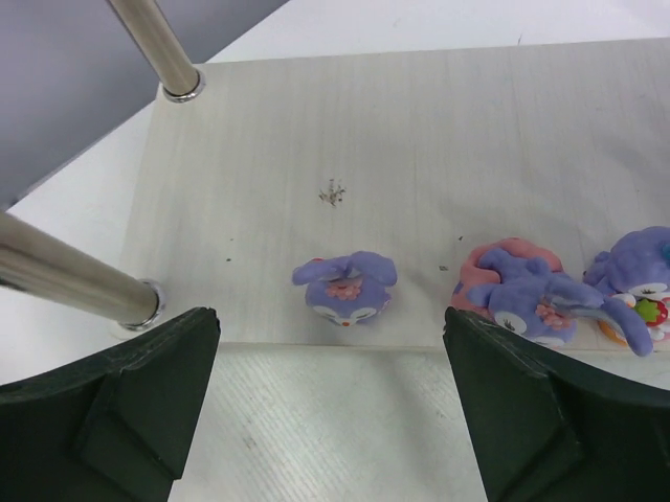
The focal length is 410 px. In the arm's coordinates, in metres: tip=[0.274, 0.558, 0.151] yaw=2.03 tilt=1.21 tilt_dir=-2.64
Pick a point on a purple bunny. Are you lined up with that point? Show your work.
Purple bunny: at (348, 287)
Spot straight below the gripper: (334, 317)
Offset right in the image: about 0.008 m
Offset up in the image: about 0.009 m
Image right, in the arm's axes = (cos(yaw), sin(yaw)) = (cos(2.03), sin(2.03)) = (-0.443, 0.896)
Image up, in the arm's axes = (-sin(yaw), cos(yaw)) = (-0.896, -0.443)
Move = offset right * image right + offset up * image up = 0.008 * (-0.443, 0.896) + 0.009 * (-0.896, -0.443) = (-0.012, 0.003) m
Goal = tip + move = (0.274, 0.558) + (-0.012, 0.003) = (0.262, 0.561) m
Distance to move = sqrt((-0.012)^2 + 0.003^2) = 0.012 m
Lined up (within 0.02 m)? 0.012 < 0.02, so yes
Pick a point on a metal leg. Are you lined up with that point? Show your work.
Metal leg: at (40, 266)
Spot straight below the gripper: (334, 317)
Offset right in the image: about -0.108 m
Offset up in the image: about 0.013 m
Image right, in the arm's axes = (cos(yaw), sin(yaw)) = (cos(2.03), sin(2.03)) = (-0.443, 0.896)
Image up, in the arm's axes = (-sin(yaw), cos(yaw)) = (-0.896, -0.443)
Move = offset right * image right + offset up * image up = -0.108 * (-0.443, 0.896) + 0.013 * (-0.896, -0.443) = (0.036, -0.103) m
Goal = tip + move = (0.274, 0.558) + (0.036, -0.103) = (0.310, 0.455) m
Distance to move = sqrt(0.036^2 + (-0.103)^2) = 0.109 m
Lined up (within 0.02 m)? 0.109 >= 0.02, so no
